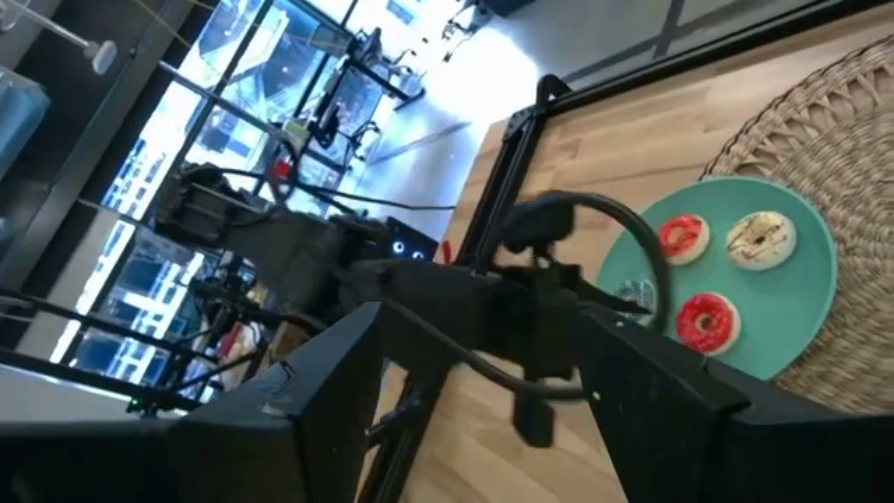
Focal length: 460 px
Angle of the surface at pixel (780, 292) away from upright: 87 degrees
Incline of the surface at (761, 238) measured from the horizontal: 7 degrees
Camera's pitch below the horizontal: 28 degrees
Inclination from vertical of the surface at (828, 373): 88 degrees
